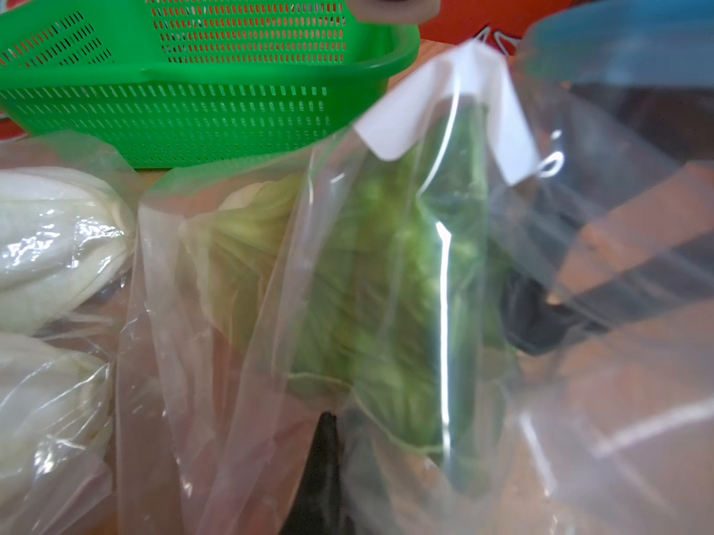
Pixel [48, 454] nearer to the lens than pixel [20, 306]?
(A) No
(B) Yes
(B)
